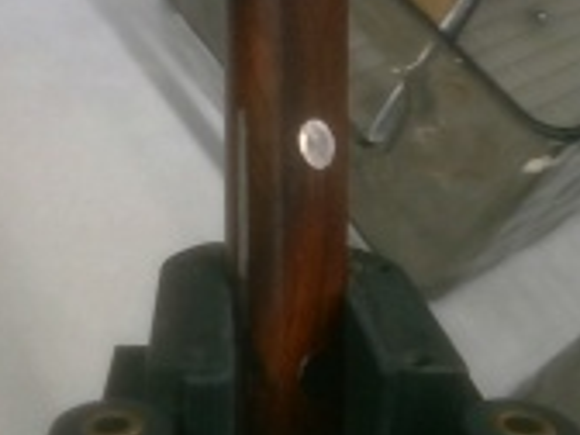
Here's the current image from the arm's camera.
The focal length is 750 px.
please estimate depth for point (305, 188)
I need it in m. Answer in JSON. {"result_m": 0.082}
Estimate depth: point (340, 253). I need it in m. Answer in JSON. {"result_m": 0.084}
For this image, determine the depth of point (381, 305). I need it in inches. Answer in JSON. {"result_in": 3.2}
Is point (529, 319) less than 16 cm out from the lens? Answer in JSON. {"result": false}
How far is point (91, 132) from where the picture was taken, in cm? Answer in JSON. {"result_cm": 23.2}
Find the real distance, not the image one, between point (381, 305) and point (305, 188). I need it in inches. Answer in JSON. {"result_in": 0.6}
